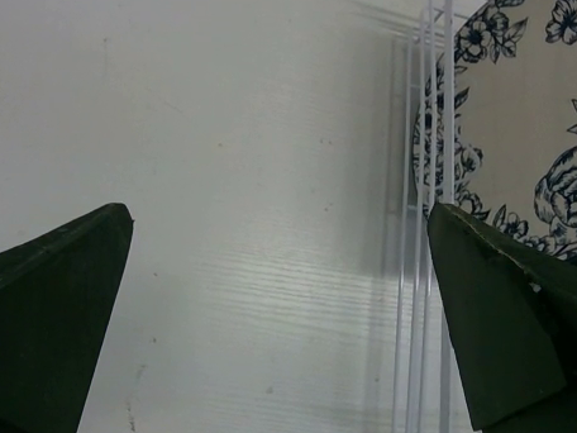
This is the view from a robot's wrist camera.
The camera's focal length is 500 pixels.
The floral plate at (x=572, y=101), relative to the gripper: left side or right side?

In the photo, the floral plate at (x=572, y=101) is found to the right of the gripper.

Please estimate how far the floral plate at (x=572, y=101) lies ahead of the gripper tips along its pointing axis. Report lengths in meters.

The floral plate at (x=572, y=101) lies ahead of the gripper tips, along the gripper axis, by 0.143 m.

